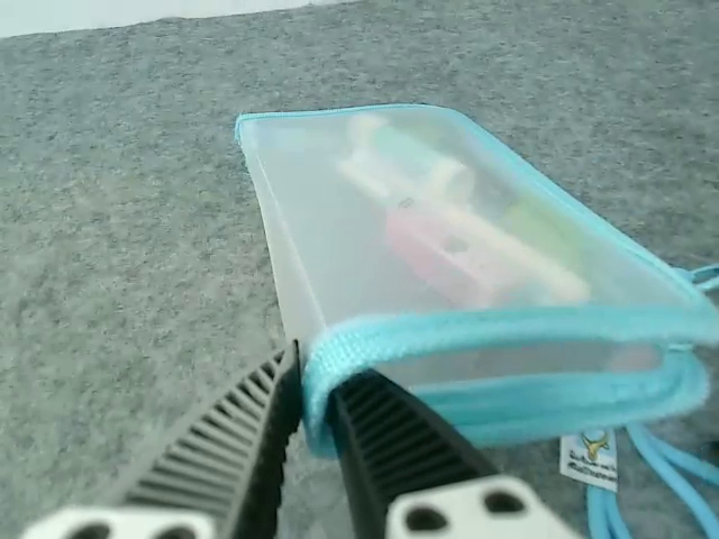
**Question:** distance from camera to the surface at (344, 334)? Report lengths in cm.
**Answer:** Close to 11.2 cm.

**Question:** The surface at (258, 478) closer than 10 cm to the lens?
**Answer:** Yes

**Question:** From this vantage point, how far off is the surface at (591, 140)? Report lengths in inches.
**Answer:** 10.1 in or so.

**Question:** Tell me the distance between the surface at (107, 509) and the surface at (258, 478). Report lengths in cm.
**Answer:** About 2.3 cm, straight-line.

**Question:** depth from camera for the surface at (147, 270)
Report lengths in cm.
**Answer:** It's roughly 23.1 cm from the lens.

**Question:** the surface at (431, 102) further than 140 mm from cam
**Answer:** Yes

